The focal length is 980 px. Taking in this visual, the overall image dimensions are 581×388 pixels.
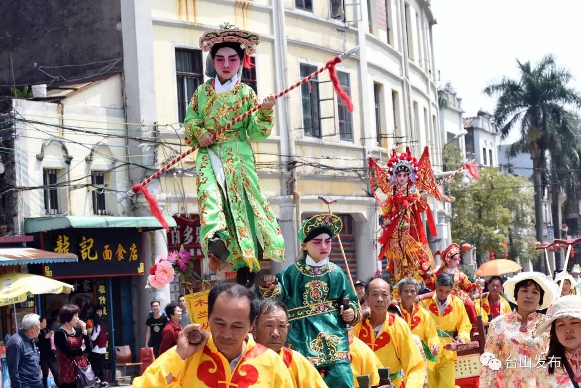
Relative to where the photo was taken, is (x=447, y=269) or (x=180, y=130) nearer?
(x=447, y=269)

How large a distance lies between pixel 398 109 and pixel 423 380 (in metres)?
19.0

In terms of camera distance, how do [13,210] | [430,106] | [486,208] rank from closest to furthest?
[13,210] < [430,106] < [486,208]

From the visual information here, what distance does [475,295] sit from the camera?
1415 cm

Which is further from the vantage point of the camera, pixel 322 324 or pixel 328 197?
pixel 328 197

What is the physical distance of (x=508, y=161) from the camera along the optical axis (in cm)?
5219

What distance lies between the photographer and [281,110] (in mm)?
21969

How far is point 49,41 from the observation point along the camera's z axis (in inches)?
831

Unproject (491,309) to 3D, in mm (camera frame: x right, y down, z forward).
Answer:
(2828, 1620, 13852)

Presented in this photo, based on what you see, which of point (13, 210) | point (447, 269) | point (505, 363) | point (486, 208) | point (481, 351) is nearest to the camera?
point (505, 363)

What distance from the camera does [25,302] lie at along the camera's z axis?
17.3 meters

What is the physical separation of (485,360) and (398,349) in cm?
178

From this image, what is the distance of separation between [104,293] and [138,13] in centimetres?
550

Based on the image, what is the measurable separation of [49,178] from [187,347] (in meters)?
14.1

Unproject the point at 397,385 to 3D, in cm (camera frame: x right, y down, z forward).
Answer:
(95, 169, 872)

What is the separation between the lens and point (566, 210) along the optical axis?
53188mm

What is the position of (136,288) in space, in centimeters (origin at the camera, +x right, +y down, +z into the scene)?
(-306, 188, 1956)

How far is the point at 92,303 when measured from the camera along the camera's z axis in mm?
18562

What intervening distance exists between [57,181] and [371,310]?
11.1 meters

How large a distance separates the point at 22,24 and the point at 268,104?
50.9 feet

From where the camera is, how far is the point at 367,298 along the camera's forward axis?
28.7 ft

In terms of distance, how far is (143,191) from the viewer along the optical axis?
8.05 metres

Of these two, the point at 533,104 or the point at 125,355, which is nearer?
the point at 125,355
